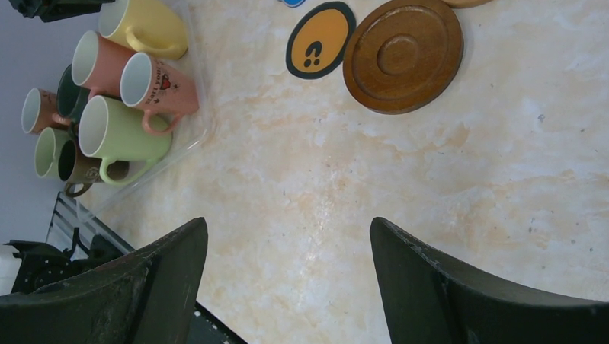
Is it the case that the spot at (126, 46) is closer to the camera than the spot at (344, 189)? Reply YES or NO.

NO

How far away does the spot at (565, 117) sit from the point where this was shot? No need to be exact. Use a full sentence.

From the lens, the spot at (565, 117) is about 9 inches away.

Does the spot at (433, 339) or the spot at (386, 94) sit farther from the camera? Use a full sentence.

Seen from the camera, of the spot at (433, 339) and the spot at (386, 94) the further one is the spot at (386, 94).

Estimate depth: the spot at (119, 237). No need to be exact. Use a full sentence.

The spot at (119, 237) has a depth from the camera of 22 inches.

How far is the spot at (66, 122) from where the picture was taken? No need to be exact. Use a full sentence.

From where the picture was taken, the spot at (66, 122) is about 21 inches away.

